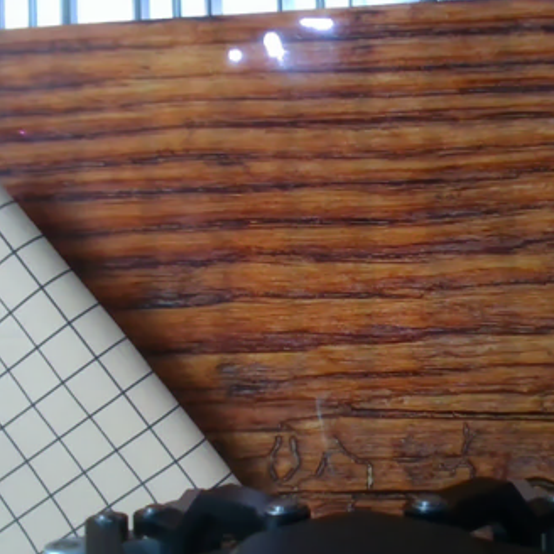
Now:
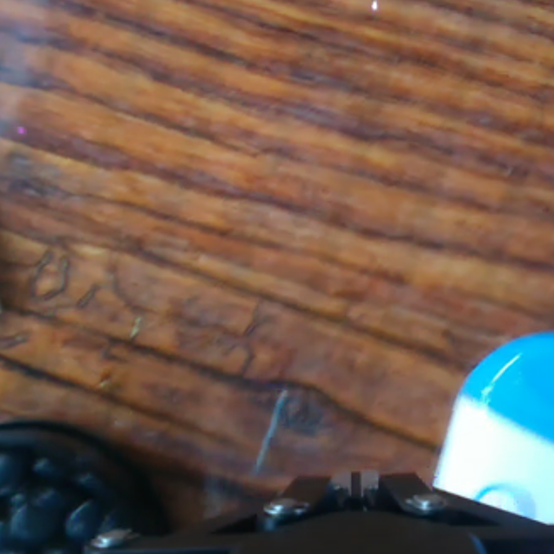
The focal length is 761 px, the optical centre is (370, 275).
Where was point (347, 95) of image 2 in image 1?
[481, 219]
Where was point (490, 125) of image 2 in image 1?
out of view
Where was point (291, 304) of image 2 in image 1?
[493, 413]
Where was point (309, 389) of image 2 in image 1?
[534, 480]
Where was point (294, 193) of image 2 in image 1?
[465, 317]
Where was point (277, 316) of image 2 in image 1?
[485, 428]
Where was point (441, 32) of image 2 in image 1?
[545, 140]
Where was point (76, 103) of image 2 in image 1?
[258, 304]
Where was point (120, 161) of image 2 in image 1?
[312, 340]
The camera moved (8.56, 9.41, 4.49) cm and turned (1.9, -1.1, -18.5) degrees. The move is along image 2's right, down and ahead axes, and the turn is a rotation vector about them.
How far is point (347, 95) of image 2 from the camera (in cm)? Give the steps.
Match in image 1: (481, 219)
Lens distortion: small
Corrected for the turn = (481, 219) rotated by (-1.9, 1.1, 18.5) degrees = (504, 284)
Shift in y = 284 − 95 = 189 px
Pixels from centre = 284 − 275 = 9 px
Depth = (focal length × move down − pixels from centre × move ahead) / shift = (761 × 9.41 − 9 × 4.49) / 189 = (7161.01 − 40.41) / 189 = 7120.6 / 189 = 37.7 cm
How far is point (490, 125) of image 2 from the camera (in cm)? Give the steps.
Match in image 1: out of view, so can't triangulate
Depth ≈ 37.5 cm
